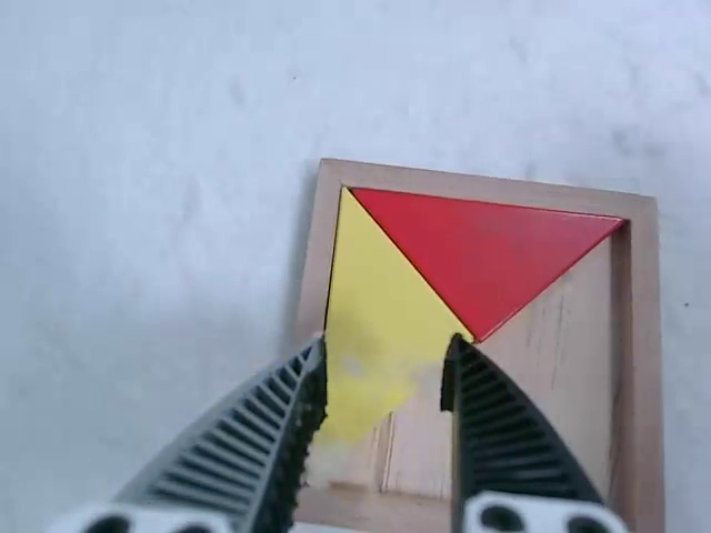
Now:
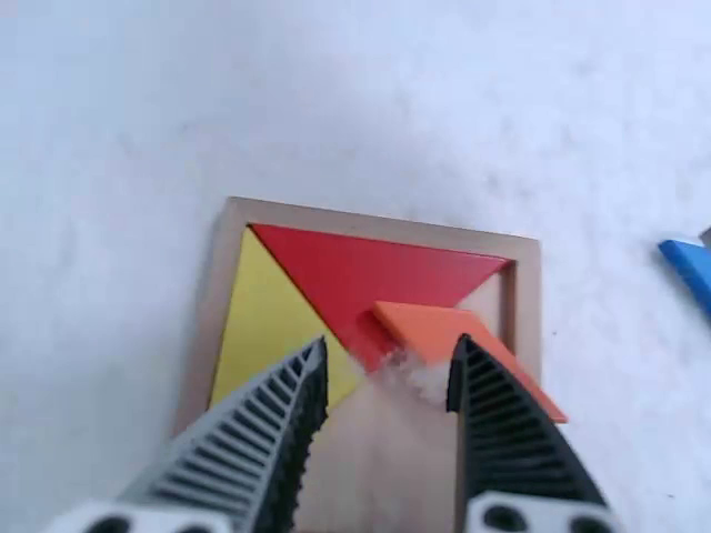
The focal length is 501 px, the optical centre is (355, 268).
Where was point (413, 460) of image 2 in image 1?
hidden
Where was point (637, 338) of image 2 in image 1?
out of view
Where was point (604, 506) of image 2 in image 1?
on the gripper
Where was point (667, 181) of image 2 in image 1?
out of view
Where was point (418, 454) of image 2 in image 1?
hidden
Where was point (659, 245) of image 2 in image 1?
out of view
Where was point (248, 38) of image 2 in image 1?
out of view
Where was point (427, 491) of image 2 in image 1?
hidden
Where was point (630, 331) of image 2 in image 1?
out of view
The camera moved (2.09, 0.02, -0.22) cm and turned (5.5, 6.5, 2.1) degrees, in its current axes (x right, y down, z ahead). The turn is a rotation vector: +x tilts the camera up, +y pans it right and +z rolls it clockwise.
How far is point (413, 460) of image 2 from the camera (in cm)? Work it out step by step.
Match in image 1: hidden, so can't triangulate
Depth ≈ 17.0 cm
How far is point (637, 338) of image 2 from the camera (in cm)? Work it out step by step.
Match in image 1: out of view, so can't triangulate
Depth ≈ 19.4 cm
